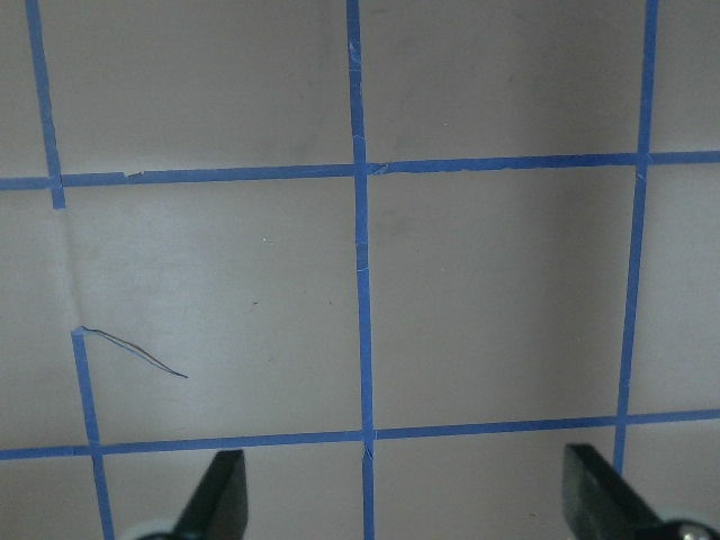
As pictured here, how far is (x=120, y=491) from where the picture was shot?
1.583 feet

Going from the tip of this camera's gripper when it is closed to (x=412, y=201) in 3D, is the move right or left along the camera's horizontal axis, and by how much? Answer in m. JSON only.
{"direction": "right", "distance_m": 0.030}

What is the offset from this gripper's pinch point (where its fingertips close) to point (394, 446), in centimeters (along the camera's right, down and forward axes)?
(1.8, 10.6, 32.6)

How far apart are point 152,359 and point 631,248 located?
0.430 meters

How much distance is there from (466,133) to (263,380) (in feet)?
0.904

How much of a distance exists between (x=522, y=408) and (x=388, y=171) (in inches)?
9.86

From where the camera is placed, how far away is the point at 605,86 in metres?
0.427

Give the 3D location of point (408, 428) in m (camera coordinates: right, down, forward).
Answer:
(0.043, 0.146, 0.483)

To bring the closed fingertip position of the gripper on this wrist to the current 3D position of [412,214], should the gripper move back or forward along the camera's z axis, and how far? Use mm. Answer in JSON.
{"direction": "forward", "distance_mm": 281}

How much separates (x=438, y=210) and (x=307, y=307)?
5.49 inches

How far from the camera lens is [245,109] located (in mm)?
417

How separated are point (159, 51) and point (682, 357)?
523mm

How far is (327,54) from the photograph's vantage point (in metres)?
0.412

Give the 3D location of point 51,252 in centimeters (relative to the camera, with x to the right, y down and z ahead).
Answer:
(-25.9, -1.5, 43.4)

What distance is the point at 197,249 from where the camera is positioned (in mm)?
439

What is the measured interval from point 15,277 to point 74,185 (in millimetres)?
96

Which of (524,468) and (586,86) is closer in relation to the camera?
(586,86)

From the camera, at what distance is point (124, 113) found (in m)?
0.414

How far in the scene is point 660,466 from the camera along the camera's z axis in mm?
504

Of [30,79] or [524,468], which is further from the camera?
[524,468]

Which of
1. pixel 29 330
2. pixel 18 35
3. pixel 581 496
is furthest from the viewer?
pixel 29 330

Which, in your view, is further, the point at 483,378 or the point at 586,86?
the point at 483,378

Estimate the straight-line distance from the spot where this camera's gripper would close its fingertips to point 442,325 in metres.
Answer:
0.309

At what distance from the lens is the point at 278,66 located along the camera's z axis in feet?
1.351

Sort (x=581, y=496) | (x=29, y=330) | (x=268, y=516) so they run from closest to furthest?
(x=581, y=496) < (x=29, y=330) < (x=268, y=516)

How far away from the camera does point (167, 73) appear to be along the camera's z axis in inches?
16.10

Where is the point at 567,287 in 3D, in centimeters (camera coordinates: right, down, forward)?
(18.1, 1.5, 46.1)
